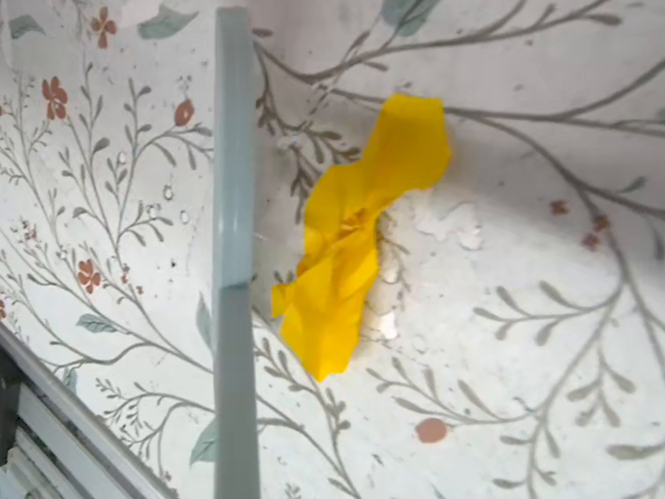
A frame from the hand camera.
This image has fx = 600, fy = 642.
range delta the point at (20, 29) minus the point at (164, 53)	4 cm
